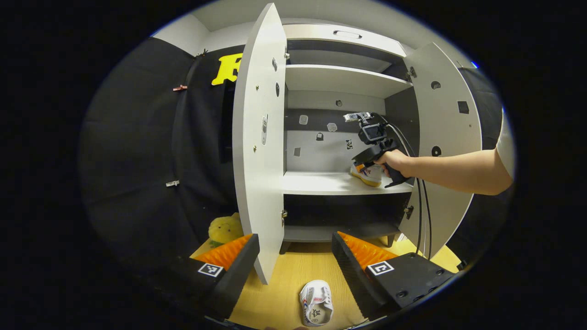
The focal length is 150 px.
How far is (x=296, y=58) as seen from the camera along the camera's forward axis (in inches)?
20.03

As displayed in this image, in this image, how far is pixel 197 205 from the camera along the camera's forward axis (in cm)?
79.9

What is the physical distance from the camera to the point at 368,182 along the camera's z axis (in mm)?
435

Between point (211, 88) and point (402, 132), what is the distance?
1.088m

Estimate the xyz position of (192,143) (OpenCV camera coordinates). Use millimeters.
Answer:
(-628, -163, 758)

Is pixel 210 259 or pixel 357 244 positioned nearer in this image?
pixel 210 259

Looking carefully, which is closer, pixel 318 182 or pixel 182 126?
pixel 318 182

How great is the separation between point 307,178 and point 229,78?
2.733 feet

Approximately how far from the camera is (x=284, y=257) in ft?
1.510

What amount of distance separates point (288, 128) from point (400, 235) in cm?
76.5

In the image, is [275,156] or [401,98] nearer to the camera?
[275,156]

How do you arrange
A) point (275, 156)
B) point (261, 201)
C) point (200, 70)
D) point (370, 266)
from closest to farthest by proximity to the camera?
1. point (370, 266)
2. point (261, 201)
3. point (275, 156)
4. point (200, 70)

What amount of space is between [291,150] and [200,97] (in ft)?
2.399

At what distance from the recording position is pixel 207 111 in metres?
0.735

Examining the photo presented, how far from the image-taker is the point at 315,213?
0.591 m

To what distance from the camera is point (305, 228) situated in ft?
1.611

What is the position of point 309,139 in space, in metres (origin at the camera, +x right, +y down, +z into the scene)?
(0.077, -0.135, 0.643)

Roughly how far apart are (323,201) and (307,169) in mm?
191

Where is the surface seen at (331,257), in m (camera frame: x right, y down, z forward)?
(0.151, 0.401, 0.445)

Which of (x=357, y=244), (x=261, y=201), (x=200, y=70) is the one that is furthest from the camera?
(x=200, y=70)

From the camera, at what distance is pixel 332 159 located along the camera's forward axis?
0.644 meters

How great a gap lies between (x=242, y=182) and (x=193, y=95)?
37.79 inches

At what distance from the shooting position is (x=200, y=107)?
722 millimetres
